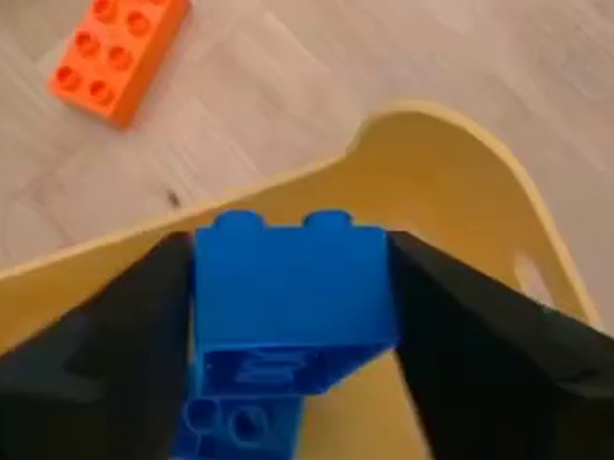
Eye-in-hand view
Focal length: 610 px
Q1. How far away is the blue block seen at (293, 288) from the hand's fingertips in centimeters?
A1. 1.4

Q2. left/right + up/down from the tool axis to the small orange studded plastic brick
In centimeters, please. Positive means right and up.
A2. [-5.2, 1.6]

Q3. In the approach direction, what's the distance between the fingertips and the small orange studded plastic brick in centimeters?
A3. 14.9

